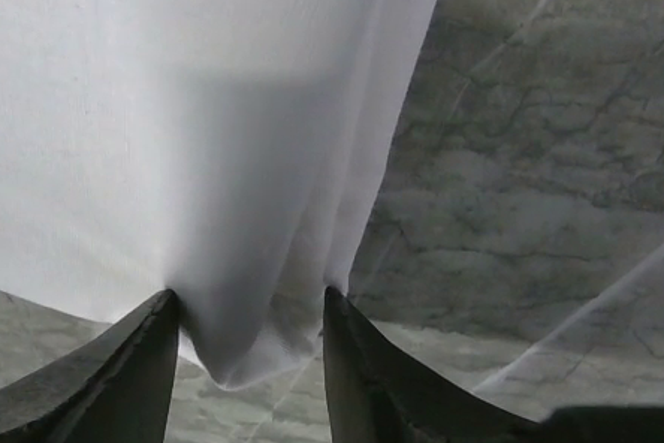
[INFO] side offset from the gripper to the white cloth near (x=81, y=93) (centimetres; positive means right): -3.8
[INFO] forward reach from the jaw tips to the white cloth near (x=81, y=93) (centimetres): 2.8
